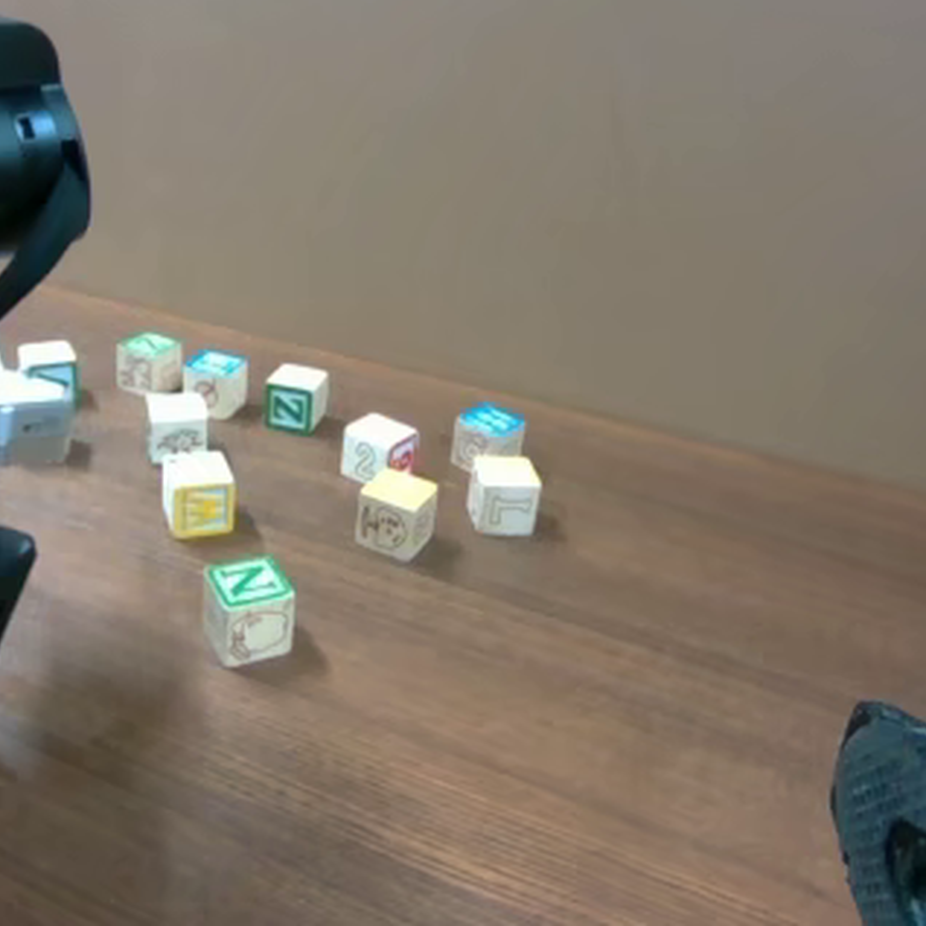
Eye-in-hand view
A person facing the same way as the camera: which side of the pale cube at (400, 493) is the pale block at (246, 586) on for them, left or right?
Left
Does the pale block at (246, 586) come after or before the image centre in a left-to-right scan?
Before
